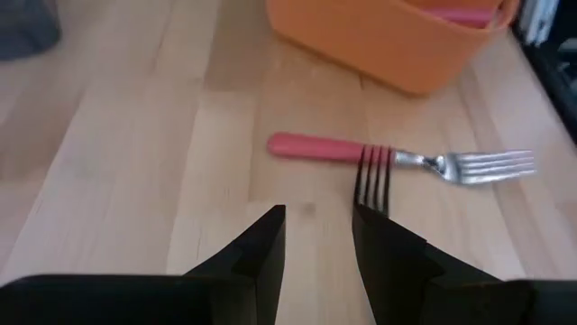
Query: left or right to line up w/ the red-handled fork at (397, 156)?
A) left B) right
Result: B)
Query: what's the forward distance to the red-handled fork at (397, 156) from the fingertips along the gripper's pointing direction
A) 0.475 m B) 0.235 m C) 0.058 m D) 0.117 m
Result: D)
